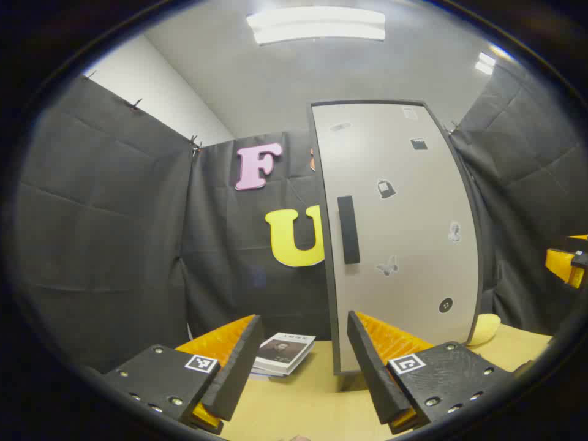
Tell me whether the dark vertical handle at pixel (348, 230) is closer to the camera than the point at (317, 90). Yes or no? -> yes
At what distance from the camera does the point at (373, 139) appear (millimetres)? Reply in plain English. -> Along the camera's viewing axis, the point at (373, 139) is 459 mm out.
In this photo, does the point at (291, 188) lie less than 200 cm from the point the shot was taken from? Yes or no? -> yes
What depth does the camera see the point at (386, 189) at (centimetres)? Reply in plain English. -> Measured from the camera, the point at (386, 189) is 42.2 cm away.
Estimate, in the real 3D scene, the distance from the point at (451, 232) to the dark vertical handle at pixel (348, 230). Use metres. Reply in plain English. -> The point at (451, 232) and the dark vertical handle at pixel (348, 230) are 0.269 m apart.
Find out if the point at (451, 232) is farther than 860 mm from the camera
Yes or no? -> no
